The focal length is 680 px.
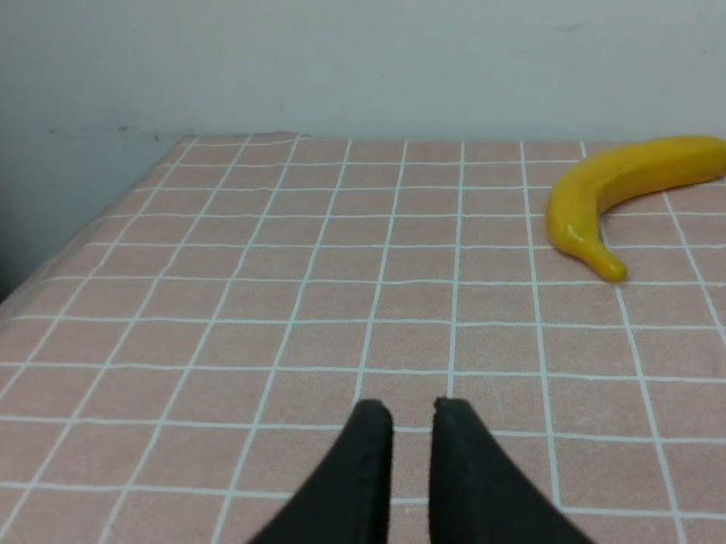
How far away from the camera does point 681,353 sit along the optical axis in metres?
0.334

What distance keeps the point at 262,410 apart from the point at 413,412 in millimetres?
72

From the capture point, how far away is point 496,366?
0.338 meters

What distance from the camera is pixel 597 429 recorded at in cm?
30.0

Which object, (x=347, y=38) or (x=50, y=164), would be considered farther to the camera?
(x=50, y=164)

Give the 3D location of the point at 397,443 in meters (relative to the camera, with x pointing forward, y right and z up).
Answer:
(0.303, 0.015, -0.077)

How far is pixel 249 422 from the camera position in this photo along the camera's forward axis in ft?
1.055

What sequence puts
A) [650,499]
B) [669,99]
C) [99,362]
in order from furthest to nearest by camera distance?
[669,99] → [99,362] → [650,499]

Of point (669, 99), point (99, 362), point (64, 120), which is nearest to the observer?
point (99, 362)

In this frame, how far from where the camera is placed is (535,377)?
12.95 inches

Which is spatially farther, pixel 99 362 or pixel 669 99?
pixel 669 99

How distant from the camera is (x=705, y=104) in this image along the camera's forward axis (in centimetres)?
53.1

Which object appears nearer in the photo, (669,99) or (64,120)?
(669,99)

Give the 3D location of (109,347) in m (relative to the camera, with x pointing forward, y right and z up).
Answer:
(0.376, -0.136, -0.041)

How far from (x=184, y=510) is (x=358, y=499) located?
227 millimetres

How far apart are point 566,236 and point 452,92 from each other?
20.8cm

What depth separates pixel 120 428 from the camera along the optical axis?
12.82 inches

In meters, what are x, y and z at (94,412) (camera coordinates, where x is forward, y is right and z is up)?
(0.336, -0.129, -0.068)

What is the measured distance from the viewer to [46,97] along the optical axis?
63.1cm

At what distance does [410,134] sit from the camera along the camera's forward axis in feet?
1.934

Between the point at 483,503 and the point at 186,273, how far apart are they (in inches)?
14.67

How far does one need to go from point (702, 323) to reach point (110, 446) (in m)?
0.299

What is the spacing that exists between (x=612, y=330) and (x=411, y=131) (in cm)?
29.3
